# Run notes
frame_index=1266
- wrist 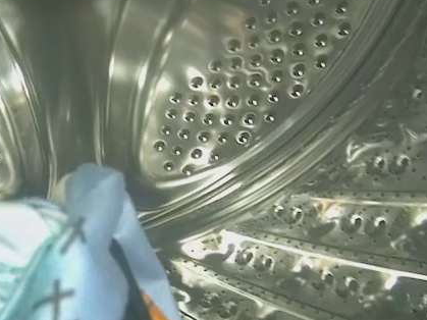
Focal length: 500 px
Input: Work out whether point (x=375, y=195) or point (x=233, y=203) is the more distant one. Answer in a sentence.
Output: Point (x=233, y=203) is the more distant one.
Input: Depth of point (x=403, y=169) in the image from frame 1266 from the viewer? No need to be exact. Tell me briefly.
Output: Depth: 32 cm.
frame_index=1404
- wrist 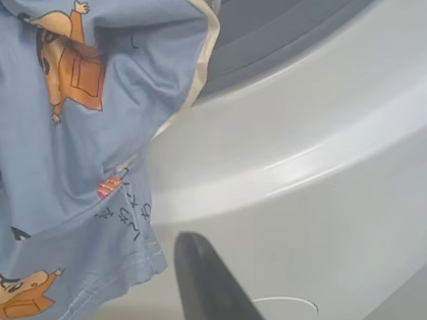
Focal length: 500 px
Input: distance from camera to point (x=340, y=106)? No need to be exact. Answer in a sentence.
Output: I'd estimate 29 cm.
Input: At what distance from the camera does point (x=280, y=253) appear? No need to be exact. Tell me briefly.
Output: About 37 cm from the camera.
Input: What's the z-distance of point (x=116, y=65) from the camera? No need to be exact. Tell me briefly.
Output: 23 cm or so.
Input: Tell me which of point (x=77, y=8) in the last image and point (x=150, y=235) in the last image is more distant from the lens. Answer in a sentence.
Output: Point (x=150, y=235) in the last image is further away.
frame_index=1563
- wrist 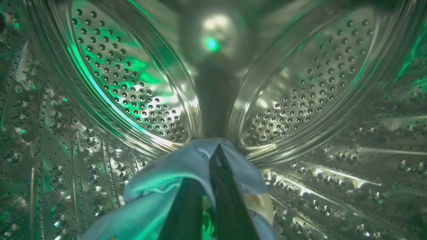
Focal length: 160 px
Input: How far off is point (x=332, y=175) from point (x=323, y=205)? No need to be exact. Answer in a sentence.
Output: They're about 4 cm apart.
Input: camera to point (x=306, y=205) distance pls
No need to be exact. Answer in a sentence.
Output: The camera is 23 cm from point (x=306, y=205).
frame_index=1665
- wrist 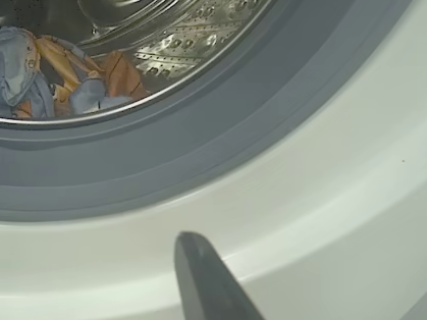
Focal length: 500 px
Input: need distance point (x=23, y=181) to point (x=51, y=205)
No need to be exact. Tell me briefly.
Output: About 2 cm.
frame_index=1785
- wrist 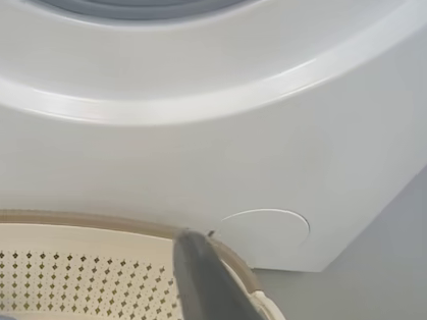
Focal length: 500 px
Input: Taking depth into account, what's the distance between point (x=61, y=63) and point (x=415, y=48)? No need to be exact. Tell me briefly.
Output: approx 24 cm
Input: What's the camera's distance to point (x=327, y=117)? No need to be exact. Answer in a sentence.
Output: It's 41 cm away.
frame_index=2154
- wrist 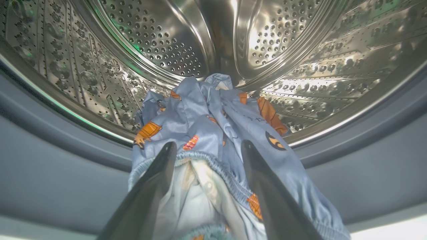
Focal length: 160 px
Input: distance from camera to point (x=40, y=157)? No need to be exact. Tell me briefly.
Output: Somewhere near 10 cm.
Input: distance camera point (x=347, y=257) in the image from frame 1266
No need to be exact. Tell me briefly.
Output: Looks like 32 cm.
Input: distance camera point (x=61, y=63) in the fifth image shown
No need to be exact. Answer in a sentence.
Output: It's about 34 cm away.
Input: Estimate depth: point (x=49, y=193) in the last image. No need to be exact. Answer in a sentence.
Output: The depth is 10 cm.
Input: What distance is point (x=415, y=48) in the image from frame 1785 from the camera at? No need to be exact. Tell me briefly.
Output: Depth: 37 cm.
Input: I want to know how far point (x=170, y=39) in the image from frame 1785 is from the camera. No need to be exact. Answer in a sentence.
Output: It's about 35 cm away.
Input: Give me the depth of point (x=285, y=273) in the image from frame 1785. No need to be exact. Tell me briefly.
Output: Around 61 cm.
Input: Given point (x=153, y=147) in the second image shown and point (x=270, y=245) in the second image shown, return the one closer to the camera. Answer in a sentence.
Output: Point (x=153, y=147) in the second image shown is in front.
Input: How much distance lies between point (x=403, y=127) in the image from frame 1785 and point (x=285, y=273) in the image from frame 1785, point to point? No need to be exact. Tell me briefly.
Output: Roughly 25 cm.
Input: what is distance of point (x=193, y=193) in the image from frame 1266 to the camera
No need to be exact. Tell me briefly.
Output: Close to 37 cm.
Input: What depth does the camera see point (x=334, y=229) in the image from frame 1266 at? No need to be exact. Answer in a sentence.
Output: It's 33 cm away.
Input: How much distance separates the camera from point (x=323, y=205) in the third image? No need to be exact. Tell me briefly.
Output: Depth: 22 cm.
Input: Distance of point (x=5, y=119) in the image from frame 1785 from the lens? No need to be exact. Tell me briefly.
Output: 35 cm, roughly.
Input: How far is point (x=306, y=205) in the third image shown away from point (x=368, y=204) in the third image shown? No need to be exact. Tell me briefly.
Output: Just about 7 cm.
